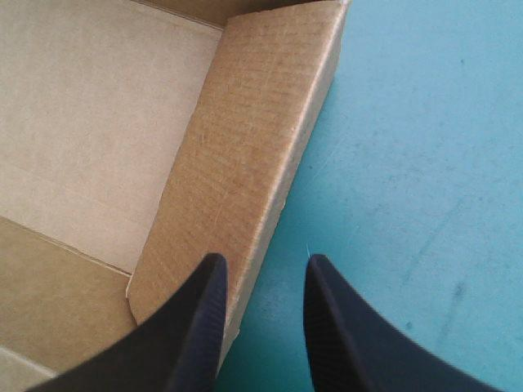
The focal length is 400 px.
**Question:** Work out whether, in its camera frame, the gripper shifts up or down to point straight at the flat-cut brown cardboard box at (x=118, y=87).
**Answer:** up

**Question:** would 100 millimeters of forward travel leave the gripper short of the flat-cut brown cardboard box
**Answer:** yes

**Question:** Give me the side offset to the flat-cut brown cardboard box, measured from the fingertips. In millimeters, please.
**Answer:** left by 101 millimeters

